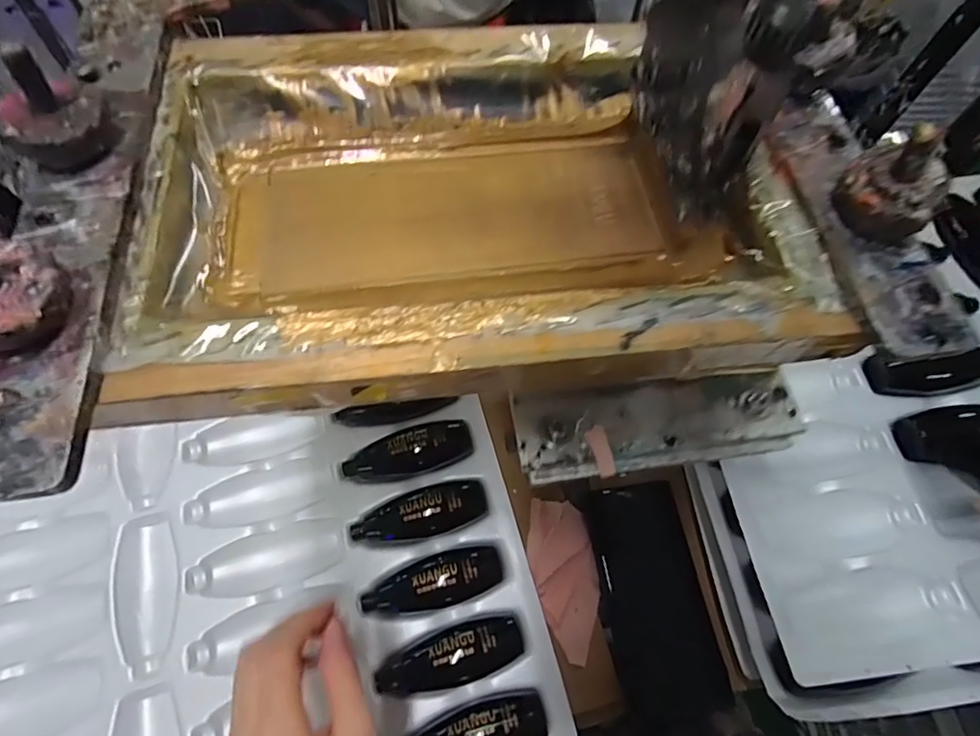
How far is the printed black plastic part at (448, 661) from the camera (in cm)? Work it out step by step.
Edges: (373, 685), (522, 631)
Actual size: about 10.8 cm
Apparent size = sqrt((522 - 373)^2 + (685 - 631)^2) = 158 px
Focal length: about 540 px
Depth = focal length * actual size / apparent size = 540 * 10.8 / 158 = 36.9 cm
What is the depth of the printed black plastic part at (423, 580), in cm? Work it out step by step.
Edges: (359, 606), (502, 561)
Actual size: about 10.7 cm
Apparent size = sqrt((502 - 359)^2 + (606 - 561)^2) = 150 px
Depth = focal length * actual size / apparent size = 540 * 10.7 / 150 = 38.5 cm
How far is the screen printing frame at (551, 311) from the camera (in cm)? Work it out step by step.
Edges: (99, 394), (862, 330)
Actual size: about 28.9 cm
Apparent size = sqrt((862 - 99)^2 + (394 - 330)^2) = 766 px
Depth = focal length * actual size / apparent size = 540 * 28.9 / 766 = 20.4 cm
